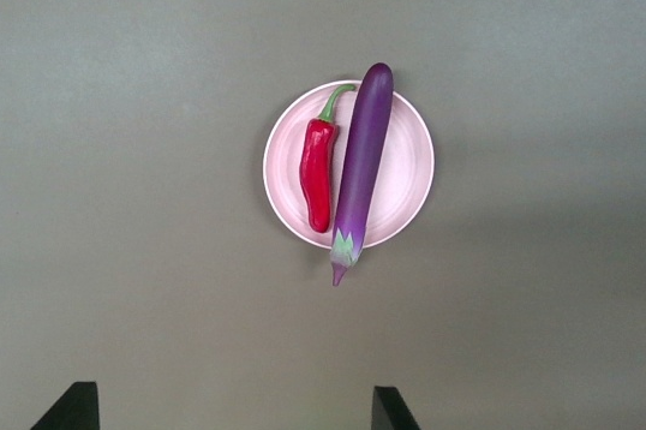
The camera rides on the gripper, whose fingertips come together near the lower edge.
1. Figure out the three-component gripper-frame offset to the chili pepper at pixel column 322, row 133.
Right 7.3cm, up 14.7cm, forward 36.8cm
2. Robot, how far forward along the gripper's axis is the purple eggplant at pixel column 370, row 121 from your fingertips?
34.7cm
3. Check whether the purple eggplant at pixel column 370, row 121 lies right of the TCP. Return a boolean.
True
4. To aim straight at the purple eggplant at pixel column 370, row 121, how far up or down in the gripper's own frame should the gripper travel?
Up 15.7cm
